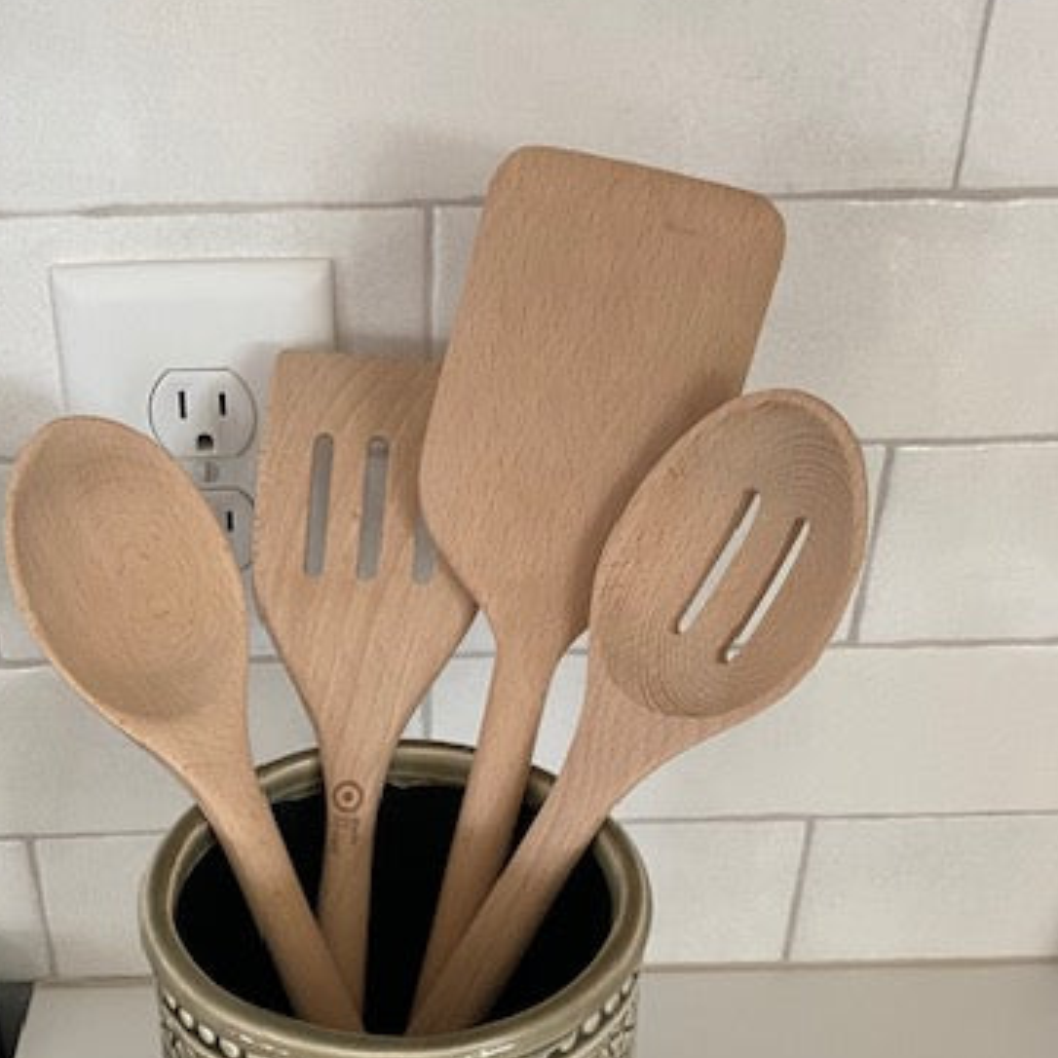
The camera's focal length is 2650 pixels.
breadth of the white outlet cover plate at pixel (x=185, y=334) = 7.7 centimetres
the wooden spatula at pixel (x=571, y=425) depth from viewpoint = 68.5 centimetres
